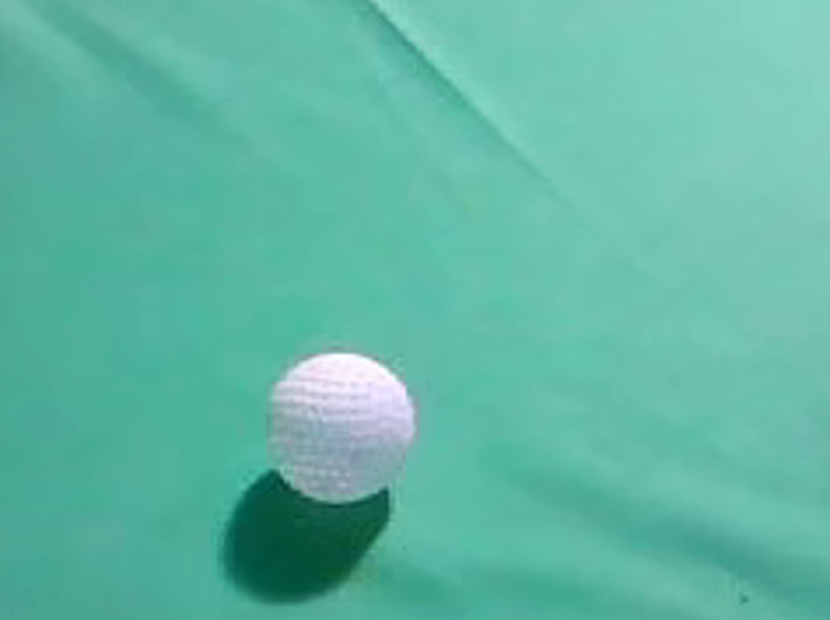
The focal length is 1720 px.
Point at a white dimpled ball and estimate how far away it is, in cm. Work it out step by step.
Position in the image: (344, 425)
Edge pixels: (343, 355), (343, 502)
Apparent size = 502 − 355 = 147 px
Actual size ≈ 3.8 cm
Depth = focal length × actual size / apparent size = 1720 × 3.8 / 147 = 44.5 cm
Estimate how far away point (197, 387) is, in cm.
50.2
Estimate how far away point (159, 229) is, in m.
0.554
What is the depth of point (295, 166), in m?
0.574
